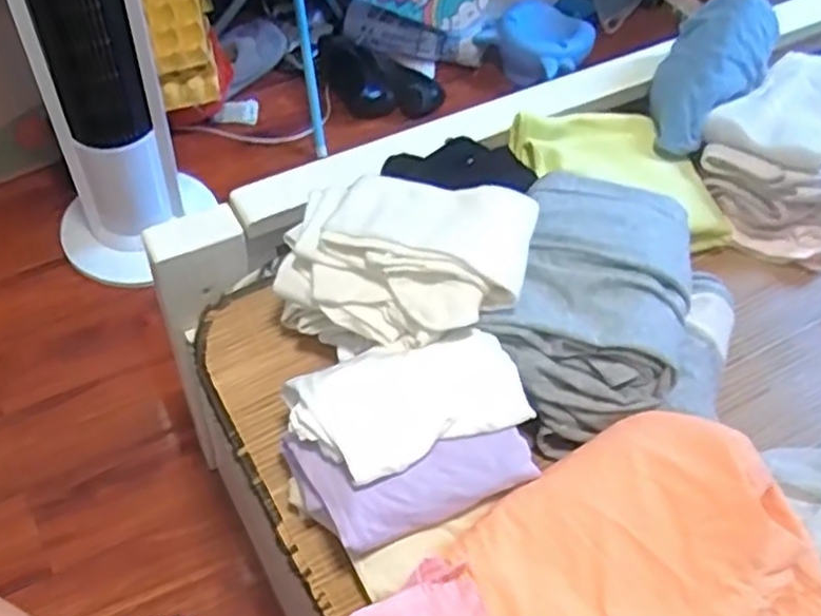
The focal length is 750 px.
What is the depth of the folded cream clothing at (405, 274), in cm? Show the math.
Edge pixels: (279, 264), (526, 264)
Physical span ≈ 22.7 cm
Span in pixels = 526 - 279 = 247 px
Distance from the camera = focal length * physical span / span in pixels = 750 * 22.7 / 247 = 68.9 cm
